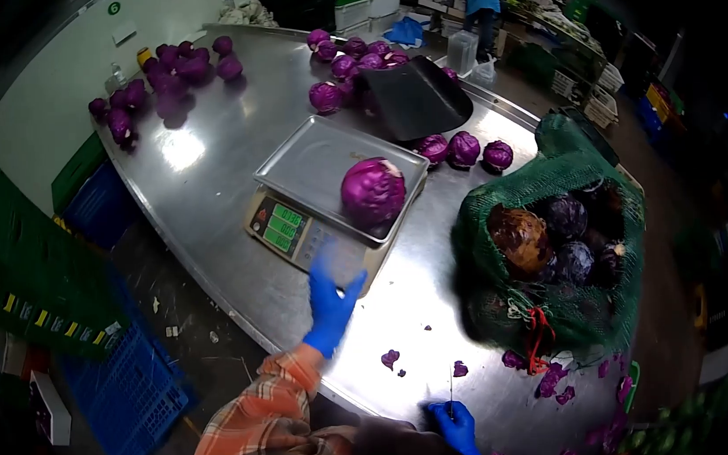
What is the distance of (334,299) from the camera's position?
0.413 m

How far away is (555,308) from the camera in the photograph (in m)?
0.411

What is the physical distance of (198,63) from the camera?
0.911 metres

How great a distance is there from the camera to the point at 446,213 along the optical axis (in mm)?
672

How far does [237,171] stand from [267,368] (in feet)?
1.870

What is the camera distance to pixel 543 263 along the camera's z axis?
390mm

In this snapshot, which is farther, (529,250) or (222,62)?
(222,62)

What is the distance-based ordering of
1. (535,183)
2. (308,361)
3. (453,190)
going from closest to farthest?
(308,361) < (535,183) < (453,190)

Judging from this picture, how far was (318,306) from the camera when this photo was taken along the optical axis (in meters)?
0.415

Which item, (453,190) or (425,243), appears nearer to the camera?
(425,243)

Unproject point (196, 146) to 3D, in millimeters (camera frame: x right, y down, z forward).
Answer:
(-564, -272, 766)

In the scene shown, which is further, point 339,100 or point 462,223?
point 339,100

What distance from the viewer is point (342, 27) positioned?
2041mm

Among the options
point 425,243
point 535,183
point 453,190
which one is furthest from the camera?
point 453,190

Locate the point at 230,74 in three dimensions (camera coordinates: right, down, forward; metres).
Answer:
(-0.543, -0.624, 0.889)

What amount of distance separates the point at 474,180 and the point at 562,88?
2.787m

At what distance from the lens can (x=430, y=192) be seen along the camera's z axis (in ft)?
2.292

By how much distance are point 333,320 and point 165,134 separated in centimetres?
94.7

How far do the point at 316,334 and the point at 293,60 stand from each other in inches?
102.12

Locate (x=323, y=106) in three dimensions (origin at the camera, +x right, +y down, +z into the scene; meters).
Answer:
(-0.127, -0.380, 0.796)

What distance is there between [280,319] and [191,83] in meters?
1.076

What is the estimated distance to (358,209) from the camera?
1.518ft

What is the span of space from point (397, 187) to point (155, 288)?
5.139 feet
